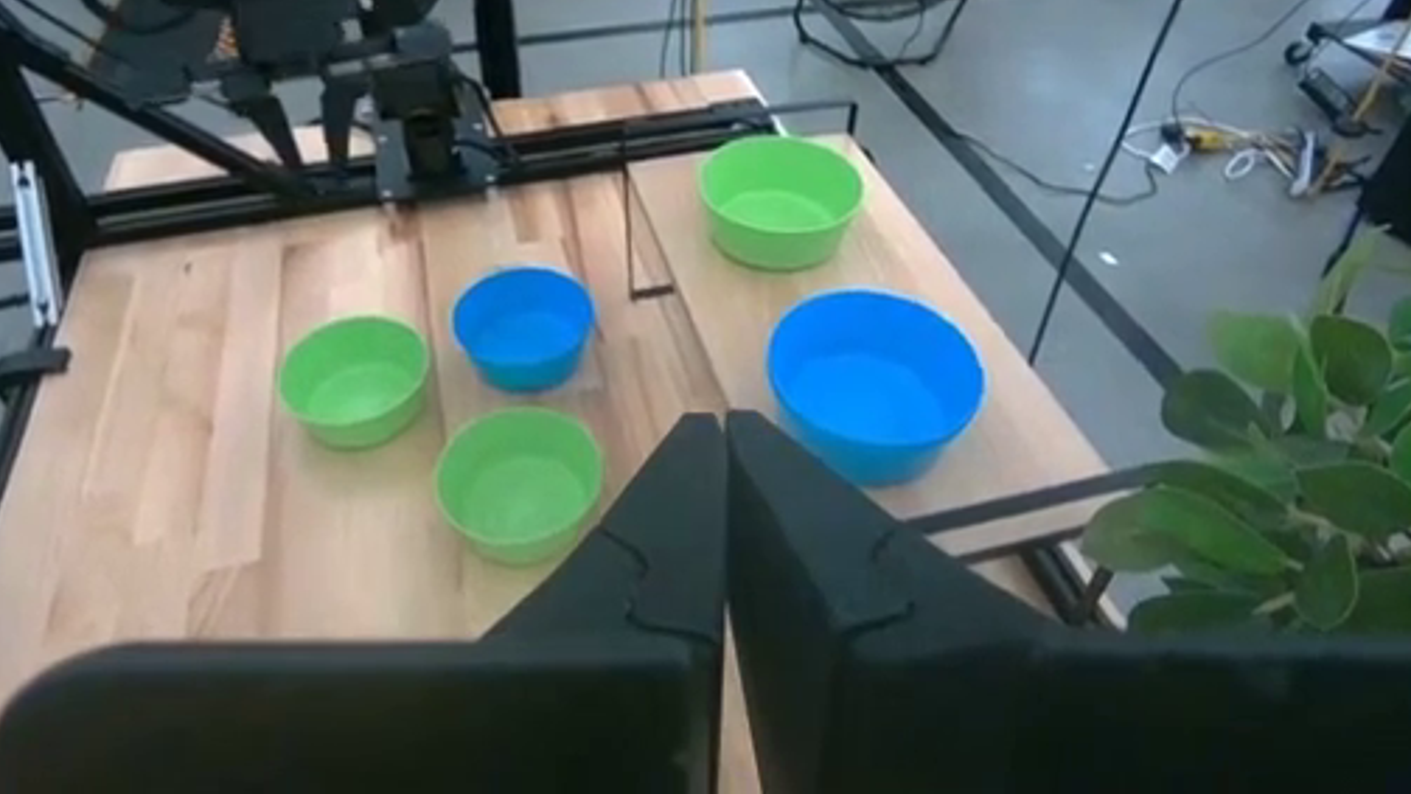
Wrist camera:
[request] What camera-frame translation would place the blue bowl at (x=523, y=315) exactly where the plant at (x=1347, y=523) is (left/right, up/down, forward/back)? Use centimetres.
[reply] 28.3 to the right, 3.9 down, 59.5 back
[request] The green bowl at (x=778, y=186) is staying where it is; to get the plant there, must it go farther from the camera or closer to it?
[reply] farther
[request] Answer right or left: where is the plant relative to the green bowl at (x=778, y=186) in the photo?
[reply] right
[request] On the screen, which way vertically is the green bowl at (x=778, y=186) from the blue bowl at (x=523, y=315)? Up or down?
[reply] up
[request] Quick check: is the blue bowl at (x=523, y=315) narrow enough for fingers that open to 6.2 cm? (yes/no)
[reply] no
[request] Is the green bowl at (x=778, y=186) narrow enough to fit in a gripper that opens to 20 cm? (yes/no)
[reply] yes
